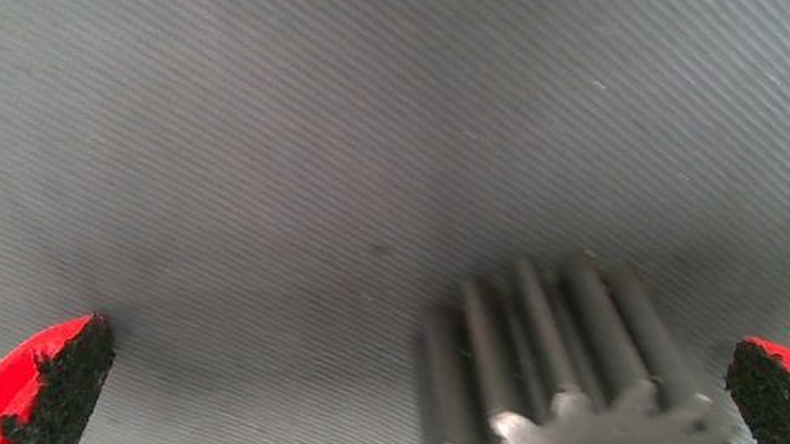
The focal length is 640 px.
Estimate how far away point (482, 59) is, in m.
0.075
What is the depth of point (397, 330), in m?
0.099
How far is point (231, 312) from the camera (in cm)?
9.6
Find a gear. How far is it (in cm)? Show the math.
Pixel: (605, 438)
Edge pixels: (428, 428), (701, 392)
Span in the image = √((701 - 428)² + (428 - 392)²) = 275 px
Actual span ≈ 3.1 cm
Depth = focal length × actual span / span in the image = 640 × 3.1 / 275 = 7.2 cm
